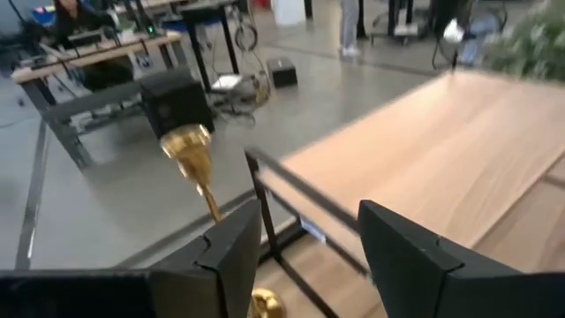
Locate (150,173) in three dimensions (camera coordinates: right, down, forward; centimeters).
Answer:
(-102.4, 8.9, 216.9)

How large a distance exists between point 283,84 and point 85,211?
2090 mm

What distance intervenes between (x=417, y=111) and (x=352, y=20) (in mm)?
3477

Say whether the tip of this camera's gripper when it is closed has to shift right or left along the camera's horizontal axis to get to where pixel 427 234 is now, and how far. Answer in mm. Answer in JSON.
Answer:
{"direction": "right", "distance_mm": 28}

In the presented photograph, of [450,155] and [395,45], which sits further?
[395,45]

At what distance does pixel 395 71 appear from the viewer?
278.4cm

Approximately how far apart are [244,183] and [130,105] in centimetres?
156.7

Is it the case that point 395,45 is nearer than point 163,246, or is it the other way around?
point 163,246

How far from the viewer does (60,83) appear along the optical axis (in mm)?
2685

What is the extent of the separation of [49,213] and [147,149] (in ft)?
2.67

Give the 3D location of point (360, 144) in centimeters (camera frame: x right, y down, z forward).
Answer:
(8.0, -1.8, 30.2)

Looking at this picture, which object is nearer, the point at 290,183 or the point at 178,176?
the point at 290,183

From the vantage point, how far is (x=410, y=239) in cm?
7.2

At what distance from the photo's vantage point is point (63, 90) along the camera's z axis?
9.221ft

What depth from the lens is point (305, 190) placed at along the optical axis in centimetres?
25.0

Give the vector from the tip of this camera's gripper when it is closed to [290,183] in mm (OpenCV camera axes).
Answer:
(-5, 1, 158)

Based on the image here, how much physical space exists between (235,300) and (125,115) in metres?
3.44

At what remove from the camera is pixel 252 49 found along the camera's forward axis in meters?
3.88

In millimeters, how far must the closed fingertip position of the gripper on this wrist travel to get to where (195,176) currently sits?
118

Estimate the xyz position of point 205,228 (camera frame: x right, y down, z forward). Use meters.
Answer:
(-0.453, 0.378, 1.624)

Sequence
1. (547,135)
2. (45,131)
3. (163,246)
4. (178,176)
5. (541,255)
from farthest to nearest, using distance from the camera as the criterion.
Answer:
(45,131) → (178,176) → (163,246) → (541,255) → (547,135)

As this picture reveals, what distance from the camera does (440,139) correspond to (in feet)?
0.94

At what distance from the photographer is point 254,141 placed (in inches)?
88.95

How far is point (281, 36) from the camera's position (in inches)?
172.93

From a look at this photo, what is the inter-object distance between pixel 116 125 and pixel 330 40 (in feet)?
9.44

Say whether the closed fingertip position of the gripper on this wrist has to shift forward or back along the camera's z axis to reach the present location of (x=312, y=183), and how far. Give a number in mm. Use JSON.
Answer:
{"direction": "forward", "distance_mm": 159}

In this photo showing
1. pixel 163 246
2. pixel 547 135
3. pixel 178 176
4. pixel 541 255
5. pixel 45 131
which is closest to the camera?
pixel 547 135
